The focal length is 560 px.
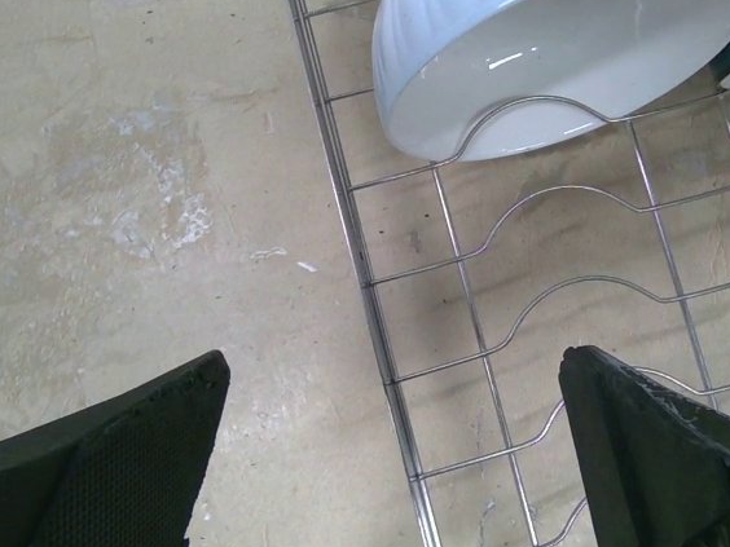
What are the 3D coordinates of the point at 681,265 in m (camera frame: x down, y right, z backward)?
(-0.004, 0.153, -0.252)

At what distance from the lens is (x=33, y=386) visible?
27.7 cm

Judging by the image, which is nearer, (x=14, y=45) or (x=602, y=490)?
(x=602, y=490)

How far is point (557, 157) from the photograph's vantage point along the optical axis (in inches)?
10.32

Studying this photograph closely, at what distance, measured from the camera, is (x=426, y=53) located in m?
0.16

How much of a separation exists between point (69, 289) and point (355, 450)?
0.15 metres

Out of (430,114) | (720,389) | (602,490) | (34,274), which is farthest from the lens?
(34,274)

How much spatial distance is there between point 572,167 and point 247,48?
171mm

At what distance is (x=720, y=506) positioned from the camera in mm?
72

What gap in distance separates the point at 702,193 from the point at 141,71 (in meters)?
0.28

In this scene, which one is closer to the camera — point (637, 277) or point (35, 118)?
point (637, 277)

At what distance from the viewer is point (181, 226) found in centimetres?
27.7

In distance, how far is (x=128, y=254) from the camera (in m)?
0.28

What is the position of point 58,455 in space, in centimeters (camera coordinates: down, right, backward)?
(2.7, -4.5, -8.8)

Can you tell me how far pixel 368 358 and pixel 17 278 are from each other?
0.17m

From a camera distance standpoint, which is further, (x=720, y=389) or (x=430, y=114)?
(x=720, y=389)

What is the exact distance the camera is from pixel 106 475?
0.10 meters

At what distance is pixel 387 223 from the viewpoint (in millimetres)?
267

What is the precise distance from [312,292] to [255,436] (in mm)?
71

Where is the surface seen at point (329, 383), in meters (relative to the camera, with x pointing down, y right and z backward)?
(0.051, -0.016, -0.264)

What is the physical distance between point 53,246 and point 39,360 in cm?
5.4

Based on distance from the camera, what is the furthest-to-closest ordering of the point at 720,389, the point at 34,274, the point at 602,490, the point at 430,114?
the point at 34,274 > the point at 720,389 > the point at 430,114 > the point at 602,490

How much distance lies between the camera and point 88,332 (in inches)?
10.89
